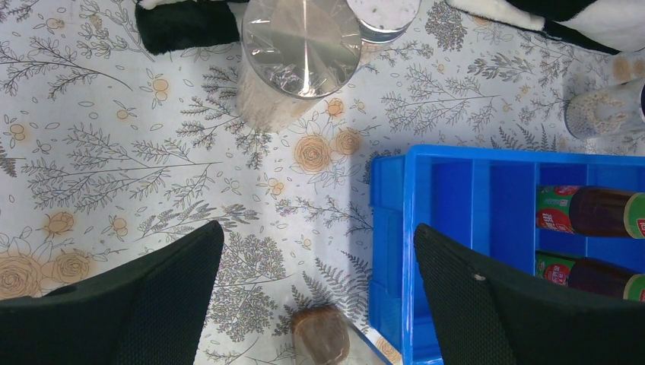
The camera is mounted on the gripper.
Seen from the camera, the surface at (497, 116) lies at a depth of 414 mm.
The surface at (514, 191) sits 371 mm from the camera.
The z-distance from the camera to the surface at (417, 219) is 376 mm.
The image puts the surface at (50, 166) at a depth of 274 mm.
